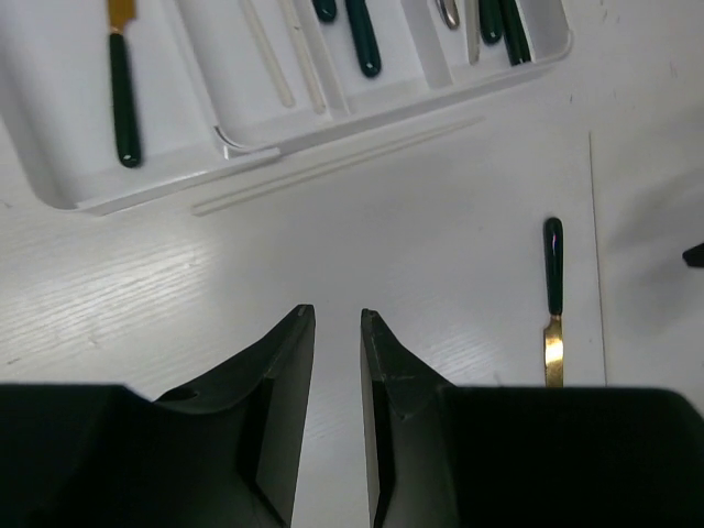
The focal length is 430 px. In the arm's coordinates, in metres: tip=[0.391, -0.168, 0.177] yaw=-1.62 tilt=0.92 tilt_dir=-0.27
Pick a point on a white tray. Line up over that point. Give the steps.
White tray: at (213, 118)
Spot straight below the gripper: (280, 293)
Gap right in the picture: about -0.045 m
Gap up in the picture: about 0.103 m
Picture right, in the arm's axes = (cos(yaw), sin(yaw)) = (cos(-1.62), sin(-1.62)) = (-0.049, -0.999)
Picture up, in the arm's axes = (-sin(yaw), cos(yaw)) = (0.999, -0.049)
Move = gap right * picture right + gap up * picture up = -0.045 * (-0.049, -0.999) + 0.103 * (0.999, -0.049) = (0.105, 0.040) m
Target = tip + move = (0.391, -0.168) + (0.105, 0.040) = (0.496, -0.128) m
Distance to move = sqrt(0.105^2 + 0.040^2) = 0.112 m
Lined up to begin with (within 0.02 m)? 0.112 >= 0.02, so no
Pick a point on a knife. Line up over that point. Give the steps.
Knife: at (553, 226)
Spot straight below the gripper: (280, 293)
Gap right in the picture: about 0.222 m
Gap up in the picture: about 0.055 m
Picture right, in the arm's axes = (cos(yaw), sin(yaw)) = (cos(-1.62), sin(-1.62)) = (-0.049, -0.999)
Picture up, in the arm's axes = (-sin(yaw), cos(yaw)) = (0.999, -0.049)
Move = gap right * picture right + gap up * picture up = 0.222 * (-0.049, -0.999) + 0.055 * (0.999, -0.049) = (0.044, -0.224) m
Target = tip + move = (0.391, -0.168) + (0.044, -0.224) = (0.435, -0.392) m
Distance to move = sqrt(0.044^2 + (-0.224)^2) = 0.228 m
Lined up to begin with (within 0.02 m)? 0.228 >= 0.02, so no
